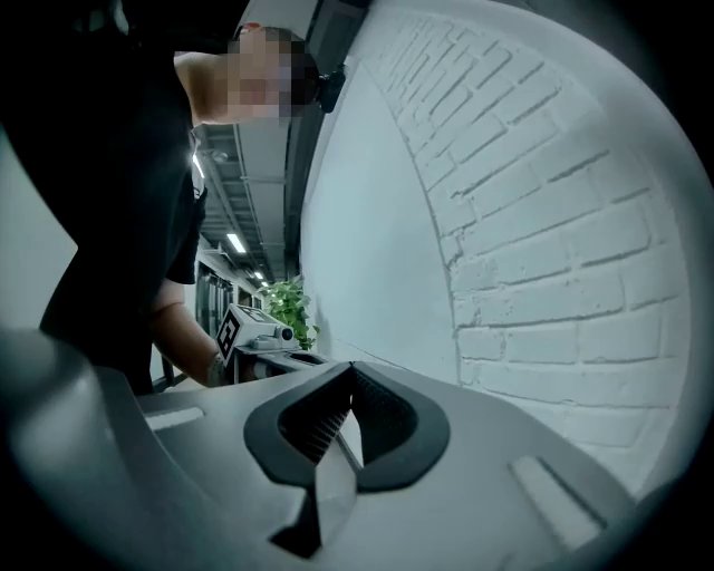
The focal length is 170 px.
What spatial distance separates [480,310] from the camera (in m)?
0.267

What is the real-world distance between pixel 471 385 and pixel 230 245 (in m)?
4.205

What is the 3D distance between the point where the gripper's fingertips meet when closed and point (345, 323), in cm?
80.8

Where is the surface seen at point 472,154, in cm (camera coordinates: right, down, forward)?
(22.0, -24.8, 24.1)

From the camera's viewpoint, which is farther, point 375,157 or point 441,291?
point 375,157

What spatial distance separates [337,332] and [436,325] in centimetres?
75.9

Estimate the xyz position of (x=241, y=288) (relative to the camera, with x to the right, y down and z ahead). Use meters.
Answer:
(-3.209, 0.153, 4.107)

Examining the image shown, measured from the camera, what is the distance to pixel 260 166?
4.873 feet

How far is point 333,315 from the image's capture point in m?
1.090

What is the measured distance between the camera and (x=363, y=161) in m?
0.644

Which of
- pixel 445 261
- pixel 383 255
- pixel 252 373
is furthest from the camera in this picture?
pixel 383 255

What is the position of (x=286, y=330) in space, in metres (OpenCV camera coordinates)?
(-0.106, 0.071, 0.233)

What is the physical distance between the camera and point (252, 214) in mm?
2186

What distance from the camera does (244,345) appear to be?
184 mm

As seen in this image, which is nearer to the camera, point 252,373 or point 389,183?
point 252,373

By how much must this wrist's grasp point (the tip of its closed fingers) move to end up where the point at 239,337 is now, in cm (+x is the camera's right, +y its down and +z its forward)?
(-13.9, 1.4, 7.1)

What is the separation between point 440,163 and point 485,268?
25.5cm

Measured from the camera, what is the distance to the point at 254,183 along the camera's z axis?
1.674 metres

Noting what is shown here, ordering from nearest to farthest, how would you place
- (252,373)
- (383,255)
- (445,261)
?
(252,373) < (445,261) < (383,255)

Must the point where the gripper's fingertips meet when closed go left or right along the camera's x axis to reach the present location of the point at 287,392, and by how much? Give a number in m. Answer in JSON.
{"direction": "left", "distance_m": 0.027}

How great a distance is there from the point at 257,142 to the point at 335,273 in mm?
1559

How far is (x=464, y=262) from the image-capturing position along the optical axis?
0.295 m

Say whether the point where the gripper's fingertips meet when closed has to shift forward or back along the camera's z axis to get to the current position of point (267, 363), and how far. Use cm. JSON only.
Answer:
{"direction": "forward", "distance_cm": 5.6}

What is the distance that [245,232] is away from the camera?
272.0 centimetres

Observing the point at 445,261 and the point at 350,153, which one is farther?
the point at 350,153

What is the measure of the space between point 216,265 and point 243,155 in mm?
2870

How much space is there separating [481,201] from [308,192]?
180.4cm
